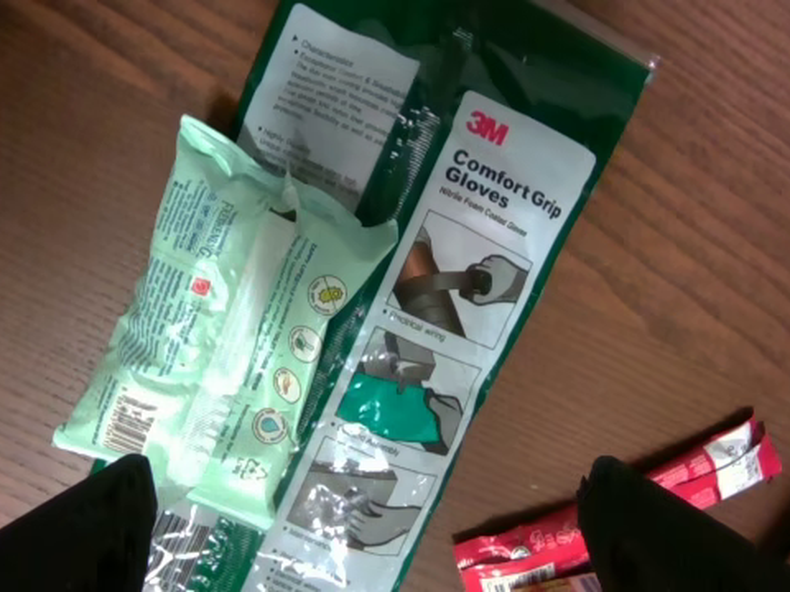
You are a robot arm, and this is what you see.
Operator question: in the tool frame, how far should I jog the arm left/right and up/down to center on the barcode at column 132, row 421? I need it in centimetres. 7.9 centimetres left; 4.7 centimetres down
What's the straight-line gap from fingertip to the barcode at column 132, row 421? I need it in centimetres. 11.8 centimetres
